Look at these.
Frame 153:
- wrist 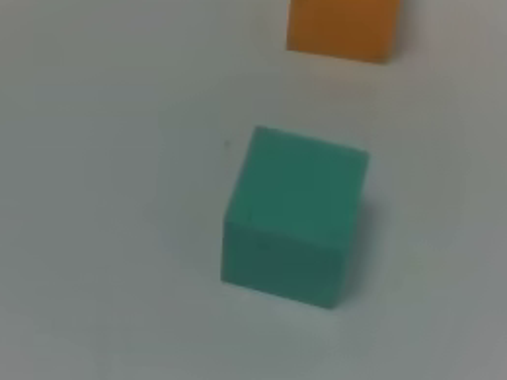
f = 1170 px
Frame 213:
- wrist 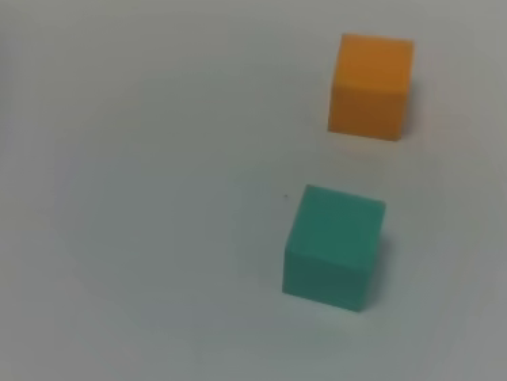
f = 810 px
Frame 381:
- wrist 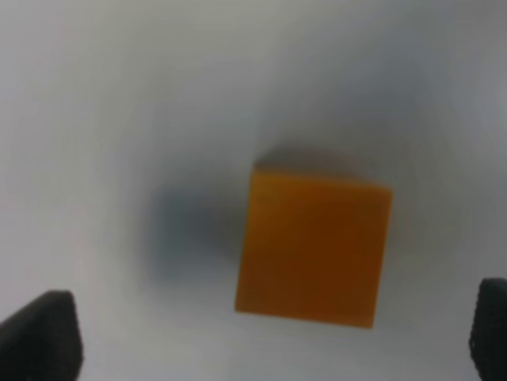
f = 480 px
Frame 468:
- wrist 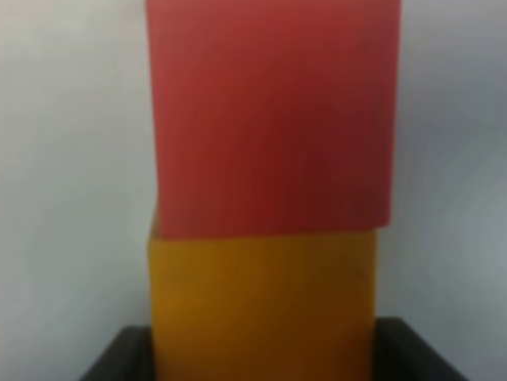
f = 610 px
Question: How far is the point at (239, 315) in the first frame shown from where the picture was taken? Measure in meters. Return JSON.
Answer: {"result_m": 0.40}

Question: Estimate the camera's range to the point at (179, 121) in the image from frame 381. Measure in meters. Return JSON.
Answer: {"result_m": 0.17}

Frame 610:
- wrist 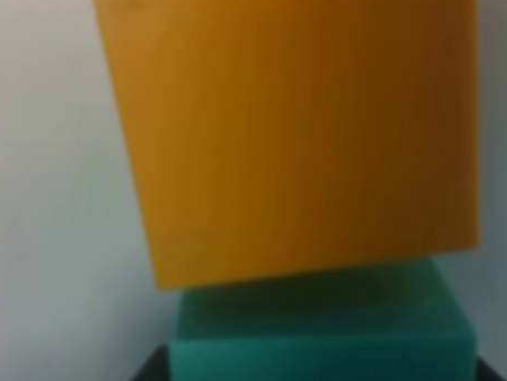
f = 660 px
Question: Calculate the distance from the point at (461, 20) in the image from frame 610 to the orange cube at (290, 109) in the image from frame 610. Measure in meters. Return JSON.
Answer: {"result_m": 0.02}

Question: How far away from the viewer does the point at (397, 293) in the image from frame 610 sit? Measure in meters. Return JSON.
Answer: {"result_m": 0.10}

